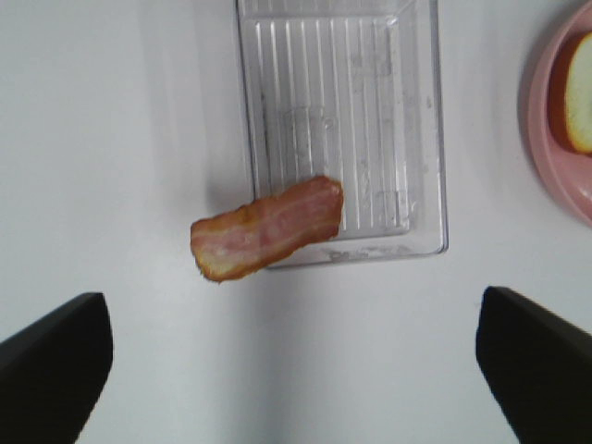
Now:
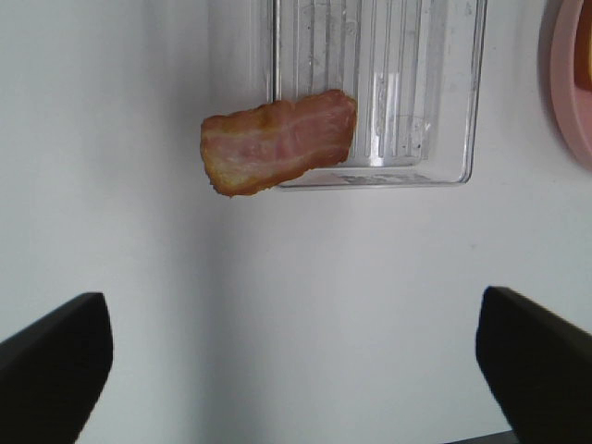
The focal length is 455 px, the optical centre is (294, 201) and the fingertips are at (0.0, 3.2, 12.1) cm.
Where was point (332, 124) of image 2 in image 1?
[319, 205]
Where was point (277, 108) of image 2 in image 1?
[258, 205]
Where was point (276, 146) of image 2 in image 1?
[259, 235]
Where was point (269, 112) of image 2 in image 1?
[250, 210]
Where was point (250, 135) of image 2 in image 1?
[234, 230]
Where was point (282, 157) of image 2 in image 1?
[267, 243]
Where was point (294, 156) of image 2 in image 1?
[281, 240]
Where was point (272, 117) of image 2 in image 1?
[254, 213]
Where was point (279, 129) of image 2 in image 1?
[262, 220]
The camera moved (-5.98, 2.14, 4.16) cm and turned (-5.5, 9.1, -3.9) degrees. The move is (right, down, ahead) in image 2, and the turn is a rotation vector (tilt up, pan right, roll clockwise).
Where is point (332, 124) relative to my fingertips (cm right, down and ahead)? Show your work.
Match in image 1: (319, 205)
Lens distortion: small
With the camera's turn undone = (319, 205) rotated by (5.5, -9.1, 3.9) degrees = (248, 160)
Shift in x = 248 - 332 = -84 px
Pixels from centre = 248 - 294 = -46 px
Depth = (focal length * move right - pixels from centre * move ahead) / shift = (455 * (-5.98) - (-46) * 4.16) / (-84) = (-2720.9 - (-191.36)) / (-84) = -2529.54 / (-84) = 30.1 cm
Right of the camera = (x - centre x) * depth / focal length = (332 - 294) * 30.1 / 455 = 2.5 cm
Down from the camera = (y - centre y) * depth / focal length = (124 - 201) * 30.1 / 455 = -5.1 cm
Offset = (right, down, depth) - fingertips = (2.5, -5.1, 30.1) - (0.0, 3.2, 12.1) = (2.5, -8.3, 18.0) cm
Between the fingers? no
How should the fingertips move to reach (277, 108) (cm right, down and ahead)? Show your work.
Match in image 1: (258, 205)
Lens distortion: small
With the camera's turn undone = (258, 205) rotated by (5.5, -9.1, 3.9) degrees = (185, 156)
Shift in x = 185 - 277 = -92 px
Pixels from centre = 185 - 294 = -109 px
Depth = (focal length * move right - pixels from centre * move ahead) / shift = (455 * (-5.98) - (-109) * 4.16) / (-92) = (-2720.9 - (-453.44)) / (-92) = -2267.46 / (-92) = 24.6 cm
Right of the camera = (x - centre x) * depth / focal length = (277 - 294) * 24.6 / 455 = -0.9 cm
Down from the camera = (y - centre y) * depth / focal length = (108 - 201) * 24.6 / 455 = -5.0 cm
Offset = (right, down, depth) - fingertips = (-0.9, -5.0, 24.6) - (0.0, 3.2, 12.1) = (-0.9, -8.2, 12.5) cm
Between the fingers? no
